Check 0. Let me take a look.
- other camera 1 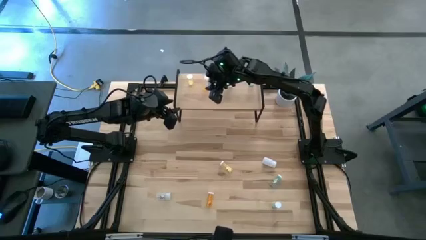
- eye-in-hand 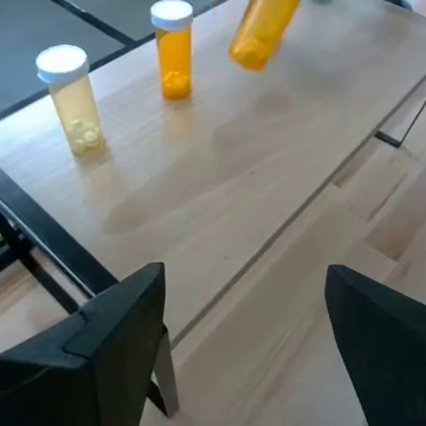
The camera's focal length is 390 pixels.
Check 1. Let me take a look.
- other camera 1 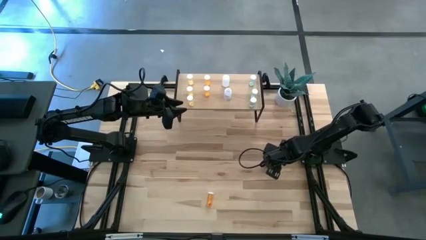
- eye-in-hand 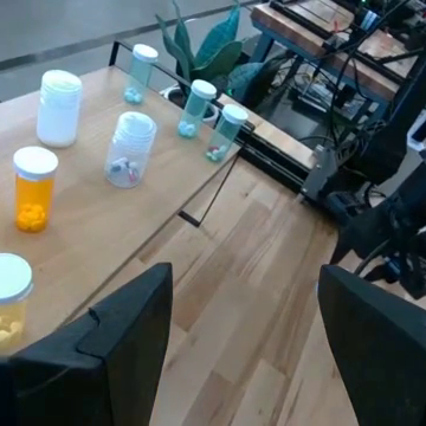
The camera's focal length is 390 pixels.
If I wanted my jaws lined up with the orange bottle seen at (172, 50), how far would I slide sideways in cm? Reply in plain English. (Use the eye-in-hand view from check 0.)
It comes to 4.1 cm left.
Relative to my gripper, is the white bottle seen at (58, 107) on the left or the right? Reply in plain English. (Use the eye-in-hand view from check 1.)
It's left for the white bottle seen at (58, 107).
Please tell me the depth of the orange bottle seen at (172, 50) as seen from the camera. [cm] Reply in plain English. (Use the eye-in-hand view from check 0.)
Roughly 25.3 cm from the viewpoint.
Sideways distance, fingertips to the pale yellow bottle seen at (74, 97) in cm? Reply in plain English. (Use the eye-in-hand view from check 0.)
It's 9.1 cm left.
